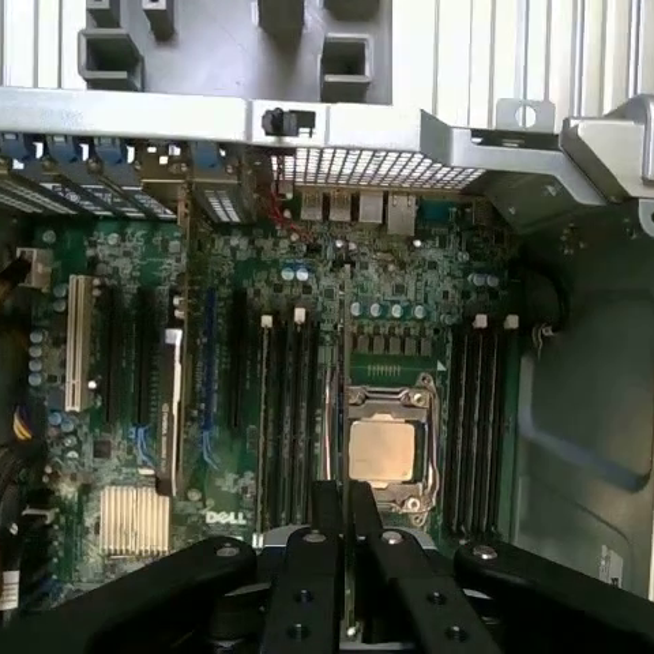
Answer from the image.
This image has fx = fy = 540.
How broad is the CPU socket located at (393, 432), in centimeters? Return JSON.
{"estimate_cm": 5.9}

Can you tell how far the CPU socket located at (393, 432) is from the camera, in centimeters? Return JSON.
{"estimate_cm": 34.8}

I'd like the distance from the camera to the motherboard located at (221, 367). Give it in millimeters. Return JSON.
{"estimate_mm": 352}

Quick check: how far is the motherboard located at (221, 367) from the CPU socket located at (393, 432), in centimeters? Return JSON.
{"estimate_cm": 12.0}

